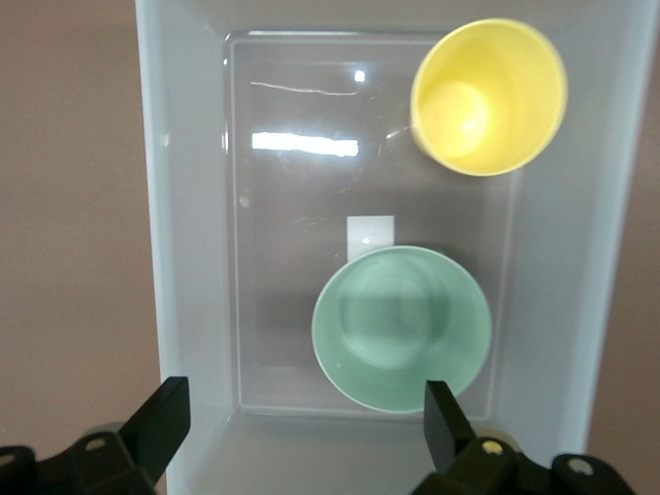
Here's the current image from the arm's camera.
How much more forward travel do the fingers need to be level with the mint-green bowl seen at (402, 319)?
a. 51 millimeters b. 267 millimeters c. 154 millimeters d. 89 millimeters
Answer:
c
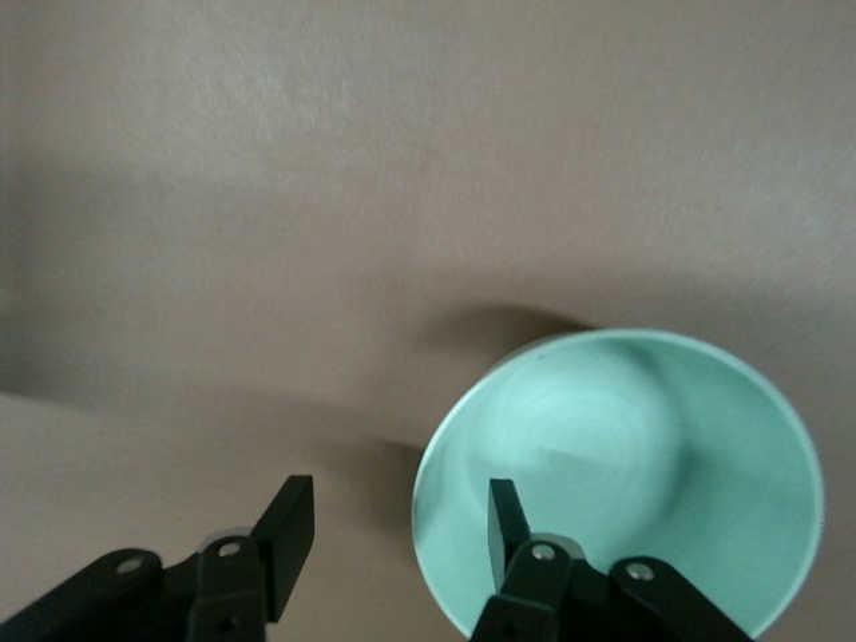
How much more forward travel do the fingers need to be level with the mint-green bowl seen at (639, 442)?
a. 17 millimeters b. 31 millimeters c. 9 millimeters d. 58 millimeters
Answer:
b
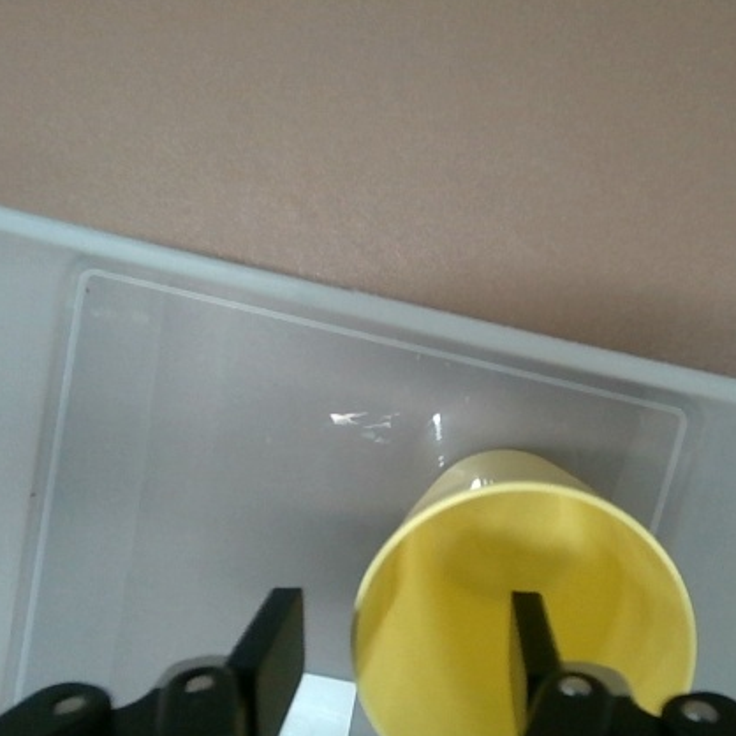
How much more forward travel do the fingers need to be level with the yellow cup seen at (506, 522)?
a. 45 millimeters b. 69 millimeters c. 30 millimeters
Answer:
b
